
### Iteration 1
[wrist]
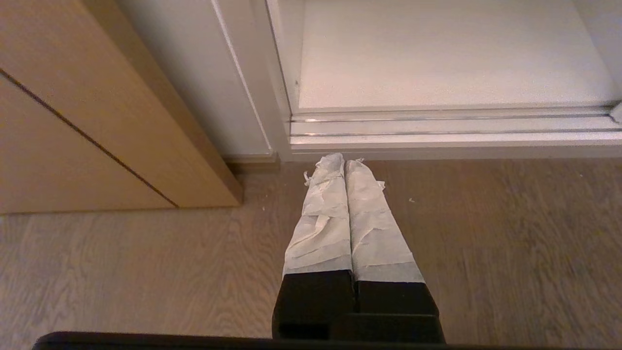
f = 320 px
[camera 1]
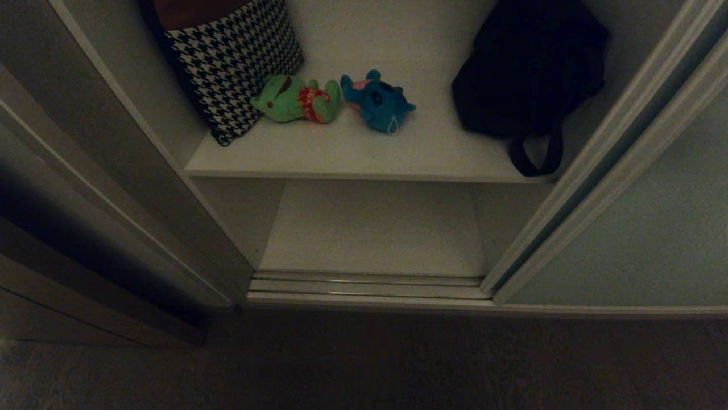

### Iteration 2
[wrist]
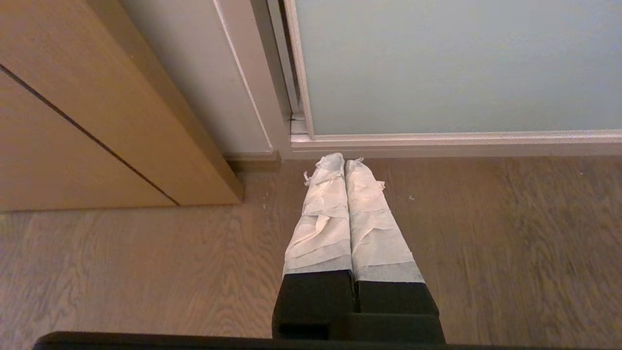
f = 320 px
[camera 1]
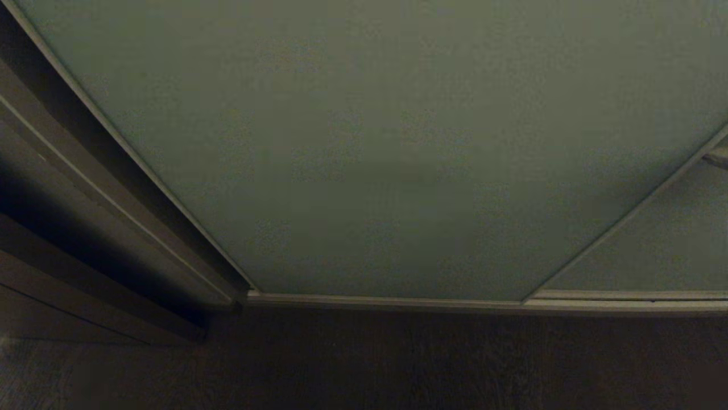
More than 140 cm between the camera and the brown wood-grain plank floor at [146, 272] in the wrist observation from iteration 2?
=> no
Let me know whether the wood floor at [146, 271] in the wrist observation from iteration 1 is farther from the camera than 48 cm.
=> yes
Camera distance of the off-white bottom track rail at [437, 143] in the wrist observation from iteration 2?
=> The depth is 76.8 cm.
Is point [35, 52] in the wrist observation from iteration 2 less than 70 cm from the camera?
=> yes
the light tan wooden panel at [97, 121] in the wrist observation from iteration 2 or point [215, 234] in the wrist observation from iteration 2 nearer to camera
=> The light tan wooden panel at [97, 121] in the wrist observation from iteration 2.
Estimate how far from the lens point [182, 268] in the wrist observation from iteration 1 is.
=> Maybe 73.7 cm.
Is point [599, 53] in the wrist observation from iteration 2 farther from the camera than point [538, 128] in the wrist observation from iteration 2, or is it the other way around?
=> That's point [538, 128] in the wrist observation from iteration 2.
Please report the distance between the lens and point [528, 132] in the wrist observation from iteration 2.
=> 74.1 cm.
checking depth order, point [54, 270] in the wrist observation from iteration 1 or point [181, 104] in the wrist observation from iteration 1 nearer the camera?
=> I'd say point [181, 104] in the wrist observation from iteration 1.
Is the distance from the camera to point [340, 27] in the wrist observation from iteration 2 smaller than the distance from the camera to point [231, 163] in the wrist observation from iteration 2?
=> yes
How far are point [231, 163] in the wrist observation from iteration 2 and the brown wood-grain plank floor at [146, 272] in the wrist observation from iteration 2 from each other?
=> About 32.5 cm, straight-line.
